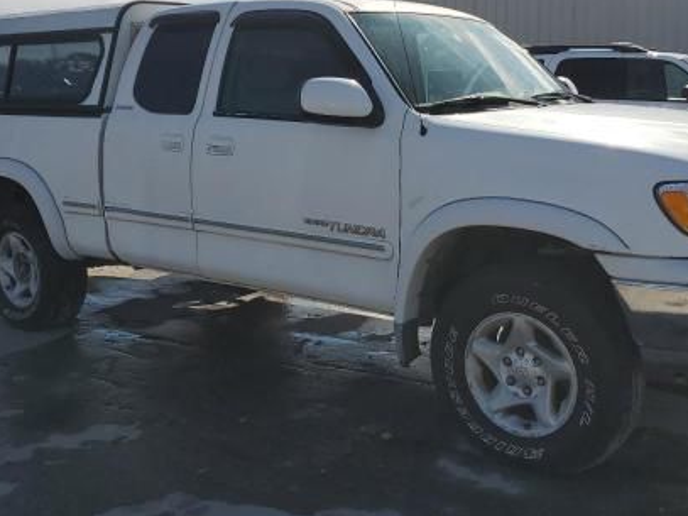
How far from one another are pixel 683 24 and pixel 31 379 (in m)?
16.8

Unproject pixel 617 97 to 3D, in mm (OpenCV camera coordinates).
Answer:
(3459, -2028, 11248)

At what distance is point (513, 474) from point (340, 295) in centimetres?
115

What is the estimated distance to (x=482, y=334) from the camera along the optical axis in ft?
12.5

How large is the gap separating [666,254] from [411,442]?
151 cm

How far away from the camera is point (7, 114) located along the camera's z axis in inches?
236

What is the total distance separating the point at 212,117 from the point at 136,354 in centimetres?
173

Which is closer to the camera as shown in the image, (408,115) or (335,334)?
(408,115)

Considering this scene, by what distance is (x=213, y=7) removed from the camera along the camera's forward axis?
4.91 metres

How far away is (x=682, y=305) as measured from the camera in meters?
3.22

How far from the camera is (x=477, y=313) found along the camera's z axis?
3.77 meters

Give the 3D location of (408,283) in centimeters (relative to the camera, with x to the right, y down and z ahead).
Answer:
(28, 11, 393)

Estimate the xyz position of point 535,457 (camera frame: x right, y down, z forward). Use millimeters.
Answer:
(778, 811, 3694)

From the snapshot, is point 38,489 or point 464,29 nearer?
point 38,489

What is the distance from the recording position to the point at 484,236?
3.87 metres

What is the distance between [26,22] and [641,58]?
7818 mm

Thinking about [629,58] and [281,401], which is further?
[629,58]

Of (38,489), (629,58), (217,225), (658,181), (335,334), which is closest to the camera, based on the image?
(658,181)

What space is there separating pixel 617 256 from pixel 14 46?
4.42 m

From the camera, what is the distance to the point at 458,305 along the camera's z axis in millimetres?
3835

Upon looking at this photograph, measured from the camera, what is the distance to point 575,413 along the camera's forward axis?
11.7 ft

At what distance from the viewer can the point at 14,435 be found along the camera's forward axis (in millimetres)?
4400

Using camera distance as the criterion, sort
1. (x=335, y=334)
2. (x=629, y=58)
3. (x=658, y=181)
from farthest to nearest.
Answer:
(x=629, y=58)
(x=335, y=334)
(x=658, y=181)
